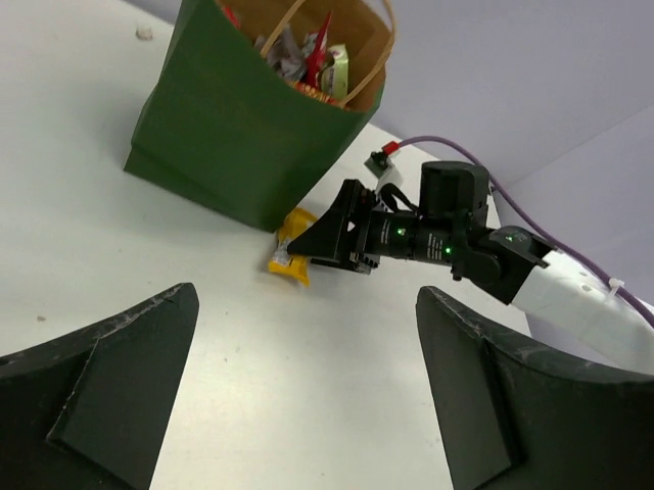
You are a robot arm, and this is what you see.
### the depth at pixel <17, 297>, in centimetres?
37.5

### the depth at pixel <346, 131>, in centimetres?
37.5

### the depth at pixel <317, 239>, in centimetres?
49.4

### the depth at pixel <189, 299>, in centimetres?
14.2

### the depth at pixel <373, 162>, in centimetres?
52.1

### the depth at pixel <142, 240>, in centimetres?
46.4

